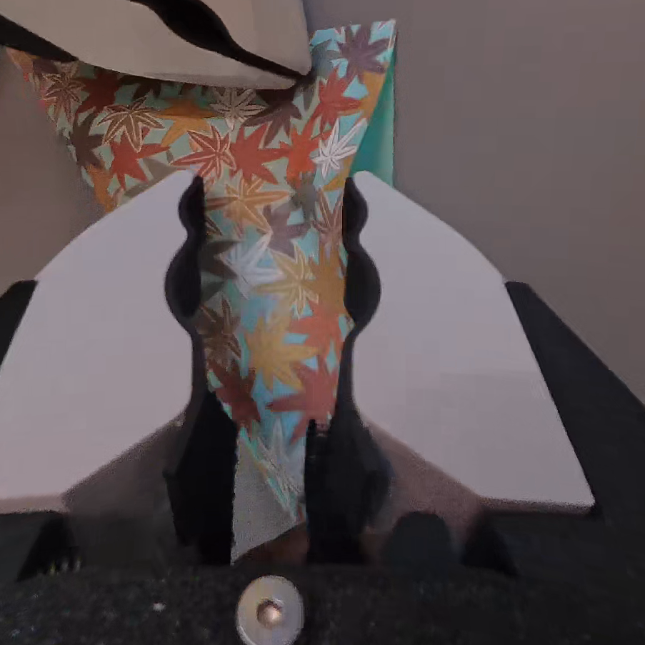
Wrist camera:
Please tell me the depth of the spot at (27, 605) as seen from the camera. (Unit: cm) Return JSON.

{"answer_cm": 5.4}

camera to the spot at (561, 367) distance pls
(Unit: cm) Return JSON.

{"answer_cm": 8.5}

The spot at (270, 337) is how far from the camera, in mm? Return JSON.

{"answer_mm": 154}

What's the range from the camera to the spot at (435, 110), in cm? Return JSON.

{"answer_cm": 13.7}

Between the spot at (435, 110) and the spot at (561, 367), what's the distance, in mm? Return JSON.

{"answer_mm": 78}

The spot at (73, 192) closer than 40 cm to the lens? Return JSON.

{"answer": true}

